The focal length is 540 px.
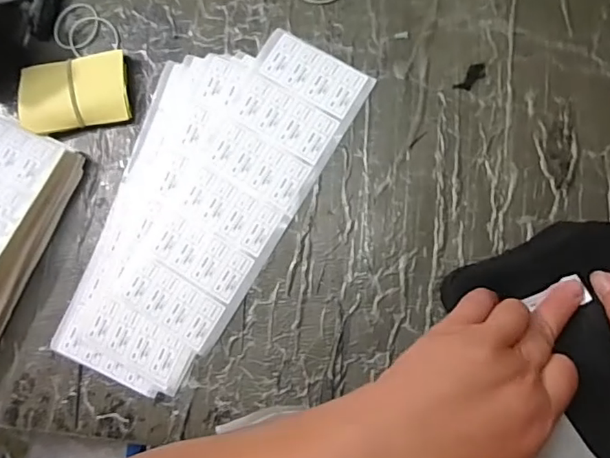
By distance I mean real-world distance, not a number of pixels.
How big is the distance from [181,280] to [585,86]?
1.120 ft

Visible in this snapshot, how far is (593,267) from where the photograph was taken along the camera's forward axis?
1.074ft

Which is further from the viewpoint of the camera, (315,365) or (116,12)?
(116,12)

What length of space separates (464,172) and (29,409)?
390 millimetres

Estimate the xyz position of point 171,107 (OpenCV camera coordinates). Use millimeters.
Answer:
(-111, -101, 446)

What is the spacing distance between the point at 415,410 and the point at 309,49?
0.295 metres

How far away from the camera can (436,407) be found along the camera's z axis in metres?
0.271

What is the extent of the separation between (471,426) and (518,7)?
1.049 ft

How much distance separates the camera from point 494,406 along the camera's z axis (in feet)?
0.887

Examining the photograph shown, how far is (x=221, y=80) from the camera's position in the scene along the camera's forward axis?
1.452 ft

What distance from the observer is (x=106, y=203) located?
1.475ft

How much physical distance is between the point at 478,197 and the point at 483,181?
13 mm

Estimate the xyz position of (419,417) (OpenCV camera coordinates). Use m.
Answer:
(0.058, 0.095, 0.270)

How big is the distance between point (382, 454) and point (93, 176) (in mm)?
323

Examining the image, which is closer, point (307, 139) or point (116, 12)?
point (307, 139)

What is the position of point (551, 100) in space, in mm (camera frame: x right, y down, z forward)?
(187, -97, 404)

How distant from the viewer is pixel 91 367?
42.6cm

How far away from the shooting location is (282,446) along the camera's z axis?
0.947ft

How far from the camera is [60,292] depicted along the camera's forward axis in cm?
44.1

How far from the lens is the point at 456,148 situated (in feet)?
1.345
